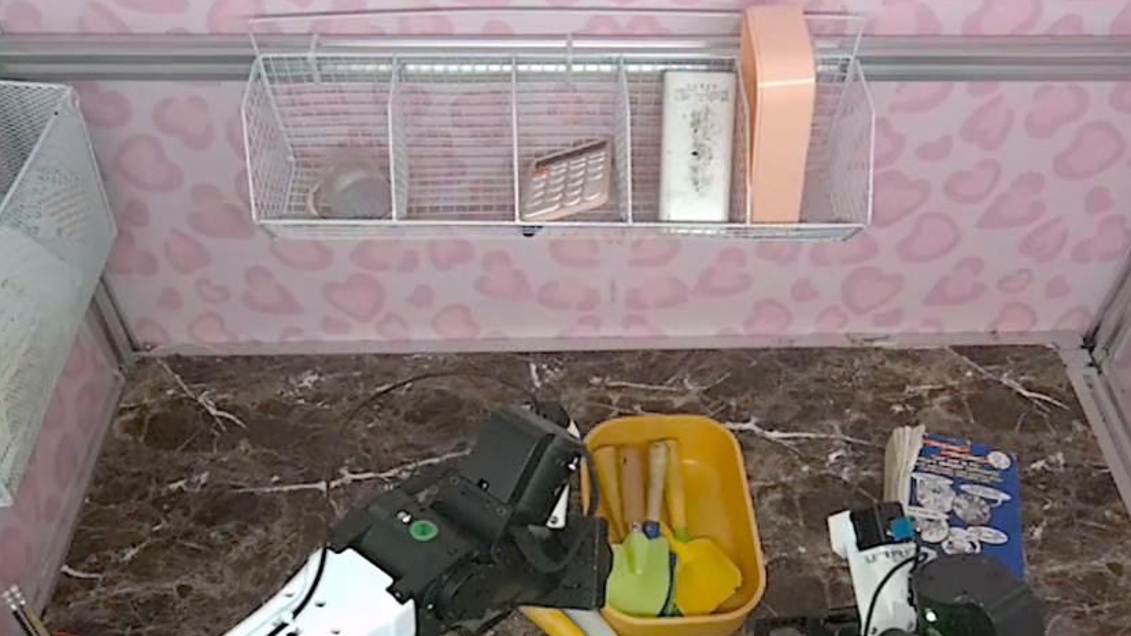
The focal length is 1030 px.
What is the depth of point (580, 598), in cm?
71.3
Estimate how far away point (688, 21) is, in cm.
96.6
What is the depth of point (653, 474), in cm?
105.7
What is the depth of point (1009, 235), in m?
1.163
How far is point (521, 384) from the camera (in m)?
1.208
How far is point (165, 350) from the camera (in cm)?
126.9
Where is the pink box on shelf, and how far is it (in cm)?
(779, 73), 82.6 cm
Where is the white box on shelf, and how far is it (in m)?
(698, 107), 0.935 m
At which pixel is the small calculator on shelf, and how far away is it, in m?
(576, 178), 0.964 m
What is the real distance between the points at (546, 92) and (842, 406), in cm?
48.7
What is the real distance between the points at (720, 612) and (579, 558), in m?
0.292
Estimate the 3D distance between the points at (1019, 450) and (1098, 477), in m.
0.087
